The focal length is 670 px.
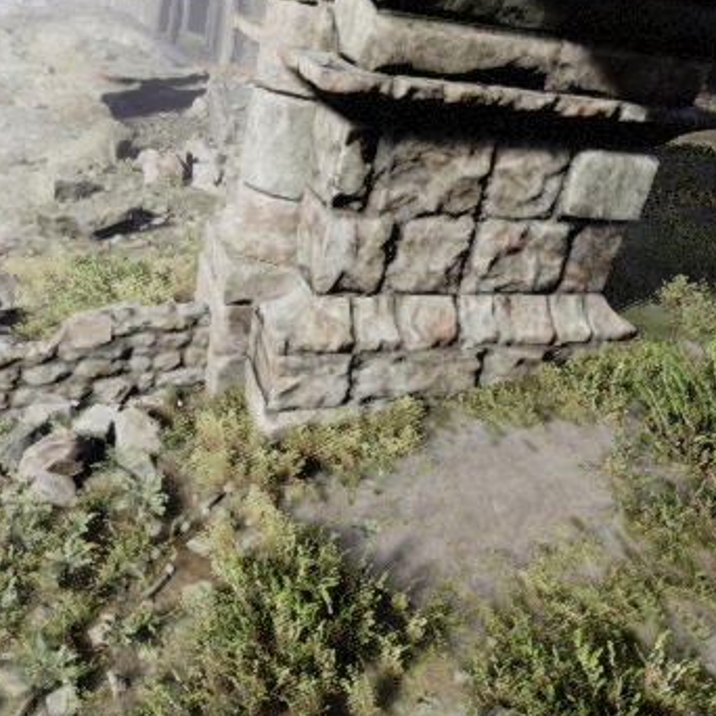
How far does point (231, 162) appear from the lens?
10.7 m

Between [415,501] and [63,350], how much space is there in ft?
9.09

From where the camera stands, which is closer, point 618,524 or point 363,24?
point 363,24

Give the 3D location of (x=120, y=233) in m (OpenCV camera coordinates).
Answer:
(-3.05, -1.60, 8.24)

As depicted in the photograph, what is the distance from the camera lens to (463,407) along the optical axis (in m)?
5.10

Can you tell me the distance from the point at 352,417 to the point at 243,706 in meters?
1.98

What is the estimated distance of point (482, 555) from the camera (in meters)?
4.09

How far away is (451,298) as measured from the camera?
16.5 feet

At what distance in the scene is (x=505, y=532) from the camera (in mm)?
4204

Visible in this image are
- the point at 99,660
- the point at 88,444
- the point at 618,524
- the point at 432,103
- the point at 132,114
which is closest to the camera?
the point at 99,660

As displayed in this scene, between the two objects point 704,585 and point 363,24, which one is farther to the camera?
point 704,585

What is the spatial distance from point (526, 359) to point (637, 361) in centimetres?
87

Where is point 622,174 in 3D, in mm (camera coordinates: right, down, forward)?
(1929, -1359, 4884)

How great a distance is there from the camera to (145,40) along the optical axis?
75.8 ft

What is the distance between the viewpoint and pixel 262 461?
4.62 m

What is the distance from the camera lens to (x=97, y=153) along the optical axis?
10596 mm

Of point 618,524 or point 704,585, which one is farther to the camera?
point 618,524

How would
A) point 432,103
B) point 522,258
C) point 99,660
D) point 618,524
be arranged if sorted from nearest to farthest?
1. point 99,660
2. point 432,103
3. point 618,524
4. point 522,258

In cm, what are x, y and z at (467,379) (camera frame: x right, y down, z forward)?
(83, 13, 529)

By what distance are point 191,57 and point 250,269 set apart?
27.7 metres

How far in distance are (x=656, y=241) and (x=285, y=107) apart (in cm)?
591

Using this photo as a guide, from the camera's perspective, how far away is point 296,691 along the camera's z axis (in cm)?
332

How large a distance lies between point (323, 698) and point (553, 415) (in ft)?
8.18
